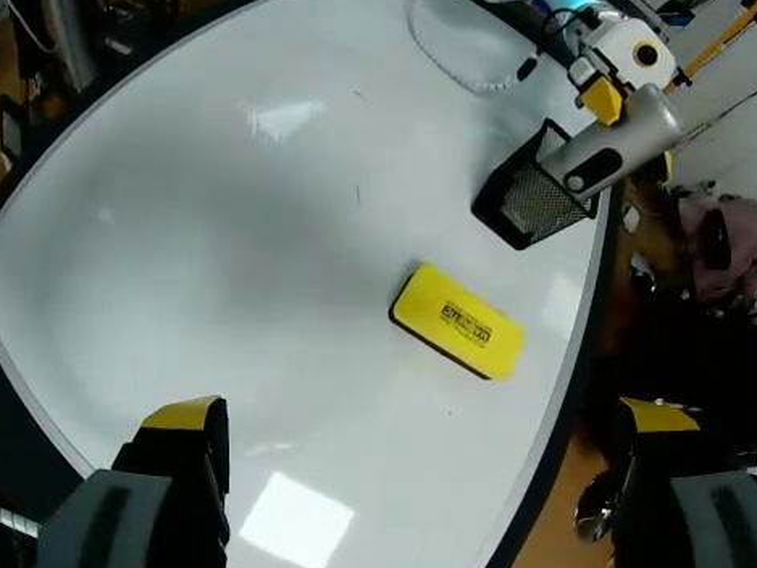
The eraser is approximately 2.2in in width.
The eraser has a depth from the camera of 10.4in.
